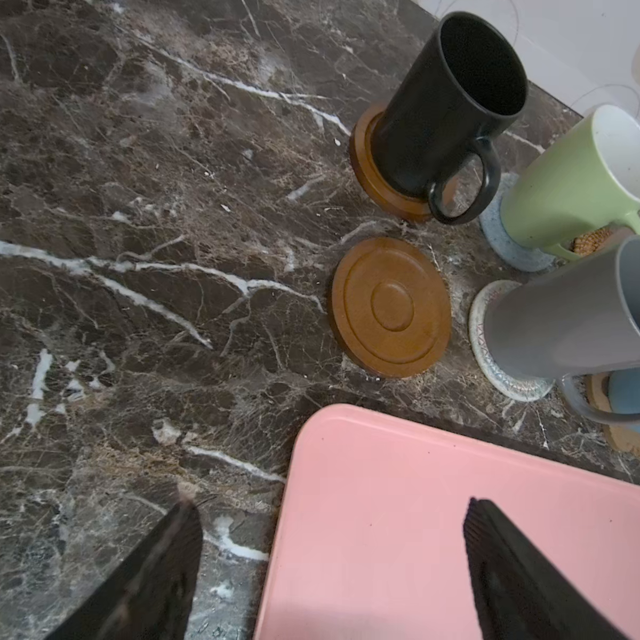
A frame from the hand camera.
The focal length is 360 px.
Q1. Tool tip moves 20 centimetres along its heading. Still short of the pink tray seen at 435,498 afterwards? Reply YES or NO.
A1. NO

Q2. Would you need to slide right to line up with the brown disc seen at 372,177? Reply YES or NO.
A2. YES

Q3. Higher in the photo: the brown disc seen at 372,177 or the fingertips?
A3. the brown disc seen at 372,177

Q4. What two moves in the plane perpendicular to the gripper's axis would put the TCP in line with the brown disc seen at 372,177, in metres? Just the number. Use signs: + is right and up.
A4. 0.035, 0.050

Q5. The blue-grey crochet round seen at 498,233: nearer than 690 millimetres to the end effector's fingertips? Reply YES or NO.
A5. YES

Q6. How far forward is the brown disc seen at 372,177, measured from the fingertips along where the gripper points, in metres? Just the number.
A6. 0.266

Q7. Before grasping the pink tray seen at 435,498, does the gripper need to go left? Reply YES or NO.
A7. NO

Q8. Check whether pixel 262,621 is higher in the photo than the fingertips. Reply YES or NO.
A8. NO

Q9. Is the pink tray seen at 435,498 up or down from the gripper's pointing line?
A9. down

